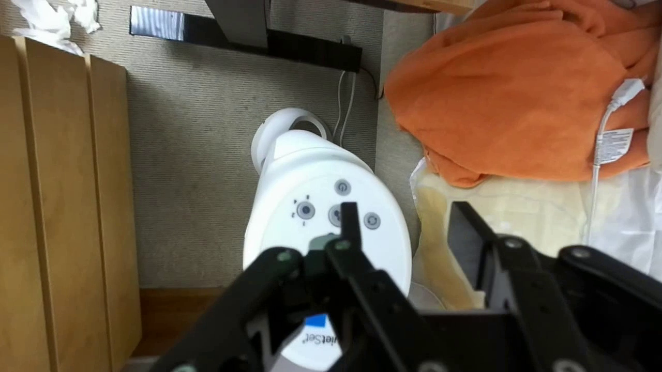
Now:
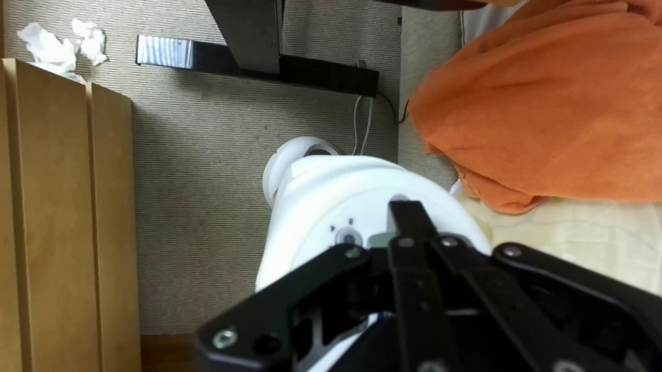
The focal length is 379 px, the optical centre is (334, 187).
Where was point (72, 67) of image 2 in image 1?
[67, 35]
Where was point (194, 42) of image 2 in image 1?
[185, 15]
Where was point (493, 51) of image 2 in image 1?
[452, 46]
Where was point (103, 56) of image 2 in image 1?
[97, 24]
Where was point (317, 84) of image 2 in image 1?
[303, 59]
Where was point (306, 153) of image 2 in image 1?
[292, 125]
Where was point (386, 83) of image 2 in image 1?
[369, 58]
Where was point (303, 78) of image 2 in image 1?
[290, 53]
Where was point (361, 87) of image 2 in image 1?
[345, 63]
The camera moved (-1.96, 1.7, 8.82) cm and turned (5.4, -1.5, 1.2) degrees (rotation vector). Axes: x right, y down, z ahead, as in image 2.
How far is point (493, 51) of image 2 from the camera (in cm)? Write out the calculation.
Same point in image 1: (452, 46)
Lens distortion: small
Corrected for the turn = (452, 46) rotated by (-5.4, 1.5, -1.2) degrees = (457, 82)
Shift in x = 457 − 493 = -36 px
Pixels from centre = 457 − 334 = 123 px
Depth = (focal length × move right − pixels from centre × move ahead) ÷ shift = (379 × (-1.96) − 123 × 8.82) ÷ (-36) = (-742.84 − 1084.86) ÷ (-36) = -1827.7 ÷ (-36) = 50.8 cm
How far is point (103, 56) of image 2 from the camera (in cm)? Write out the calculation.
Same point in image 1: (97, 24)
Lens distortion: small
Corrected for the turn = (97, 24) rotated by (-5.4, 1.5, -1.2) degrees = (115, 72)
Shift in y = 72 − 56 = 16 px
Pixels from centre = 72 − 187 = -115 px
Depth = (focal length × move down − pixels from centre × move ahead) ÷ shift = (379 × 1.7 − (-115) × 8.82) ÷ 16 = (644.3 − (-1014.3)) ÷ 16 = 1658.6 ÷ 16 = 103.7 cm
